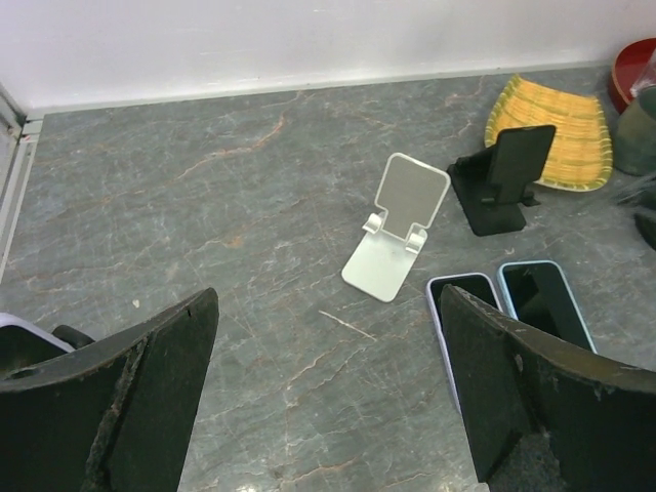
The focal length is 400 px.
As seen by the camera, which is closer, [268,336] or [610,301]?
[268,336]

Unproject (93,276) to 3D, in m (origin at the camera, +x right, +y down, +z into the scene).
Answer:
(-0.272, 0.032, 0.451)

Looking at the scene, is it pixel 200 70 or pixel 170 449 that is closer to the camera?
pixel 170 449

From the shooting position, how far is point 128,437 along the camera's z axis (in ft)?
0.277

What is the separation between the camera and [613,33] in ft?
2.252

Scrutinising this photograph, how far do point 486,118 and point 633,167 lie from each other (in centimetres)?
21.0

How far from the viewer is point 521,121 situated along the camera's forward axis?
23.07 inches

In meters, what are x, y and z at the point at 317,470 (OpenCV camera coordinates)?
(-0.015, 0.202, 0.360)

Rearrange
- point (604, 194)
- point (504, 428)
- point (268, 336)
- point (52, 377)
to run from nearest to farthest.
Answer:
1. point (52, 377)
2. point (504, 428)
3. point (268, 336)
4. point (604, 194)

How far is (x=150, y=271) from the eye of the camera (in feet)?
1.498

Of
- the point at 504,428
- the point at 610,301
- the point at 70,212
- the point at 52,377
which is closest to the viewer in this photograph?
the point at 52,377

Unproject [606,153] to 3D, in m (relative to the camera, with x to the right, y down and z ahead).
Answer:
(0.366, -0.127, 0.534)

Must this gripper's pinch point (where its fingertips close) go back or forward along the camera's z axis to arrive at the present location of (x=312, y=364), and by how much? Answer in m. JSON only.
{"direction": "forward", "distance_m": 0.260}

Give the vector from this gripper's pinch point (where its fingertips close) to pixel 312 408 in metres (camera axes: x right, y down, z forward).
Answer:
(-0.019, 0.137, 0.239)

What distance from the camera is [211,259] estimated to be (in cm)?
46.6

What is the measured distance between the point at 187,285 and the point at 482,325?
0.398m

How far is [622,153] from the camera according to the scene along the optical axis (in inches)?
21.41

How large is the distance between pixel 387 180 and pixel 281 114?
0.259 metres

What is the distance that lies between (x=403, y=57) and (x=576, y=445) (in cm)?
67.9

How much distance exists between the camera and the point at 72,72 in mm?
569

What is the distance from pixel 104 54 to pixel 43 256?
0.298 meters

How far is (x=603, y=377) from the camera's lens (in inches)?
2.69

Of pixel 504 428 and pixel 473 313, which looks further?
pixel 473 313

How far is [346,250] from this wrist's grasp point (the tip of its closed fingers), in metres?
0.331

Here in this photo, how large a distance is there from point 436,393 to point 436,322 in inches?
2.83

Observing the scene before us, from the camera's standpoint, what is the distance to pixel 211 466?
0.359 meters

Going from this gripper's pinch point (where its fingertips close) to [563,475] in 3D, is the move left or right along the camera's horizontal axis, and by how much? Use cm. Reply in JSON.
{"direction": "right", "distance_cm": 4.4}
